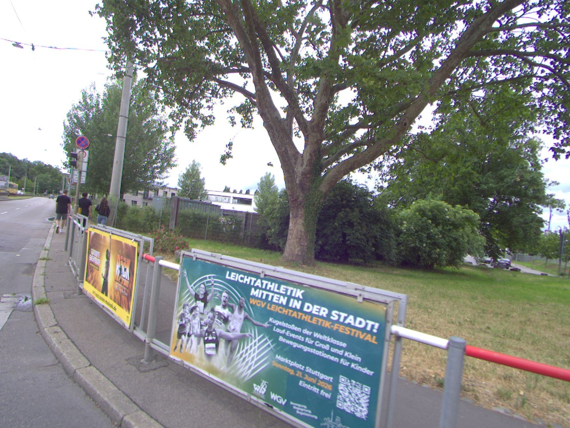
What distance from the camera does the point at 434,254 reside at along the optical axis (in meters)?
18.5

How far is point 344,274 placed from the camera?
1122 centimetres

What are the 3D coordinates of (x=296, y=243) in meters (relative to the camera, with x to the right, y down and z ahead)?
(0.34, 0.89, 11.12)

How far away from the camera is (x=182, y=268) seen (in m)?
8.20

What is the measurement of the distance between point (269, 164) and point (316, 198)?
2.62 m

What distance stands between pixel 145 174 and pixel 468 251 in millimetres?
22906

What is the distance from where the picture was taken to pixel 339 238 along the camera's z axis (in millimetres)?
16623

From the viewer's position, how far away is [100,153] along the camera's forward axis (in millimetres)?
25698

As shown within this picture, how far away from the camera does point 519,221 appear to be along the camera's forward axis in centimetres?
2511

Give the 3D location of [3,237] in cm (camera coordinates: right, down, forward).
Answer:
(-932, 75, 1117)

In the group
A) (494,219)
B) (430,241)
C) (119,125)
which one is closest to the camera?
(430,241)

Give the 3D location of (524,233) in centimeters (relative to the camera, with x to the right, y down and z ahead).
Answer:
(1660, 129, 2522)

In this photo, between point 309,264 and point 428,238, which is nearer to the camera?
point 309,264

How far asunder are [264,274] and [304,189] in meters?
3.29

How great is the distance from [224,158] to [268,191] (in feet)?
149

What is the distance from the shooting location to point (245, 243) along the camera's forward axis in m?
20.1

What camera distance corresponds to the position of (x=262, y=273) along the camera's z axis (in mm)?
8714

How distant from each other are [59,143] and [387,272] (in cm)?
2541

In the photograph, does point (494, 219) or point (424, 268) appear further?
point (494, 219)

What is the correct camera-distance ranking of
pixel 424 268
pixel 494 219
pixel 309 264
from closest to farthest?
pixel 309 264 → pixel 424 268 → pixel 494 219

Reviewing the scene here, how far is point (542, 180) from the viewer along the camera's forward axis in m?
27.2

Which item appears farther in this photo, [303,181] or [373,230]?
[373,230]

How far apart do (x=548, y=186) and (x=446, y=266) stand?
1687cm
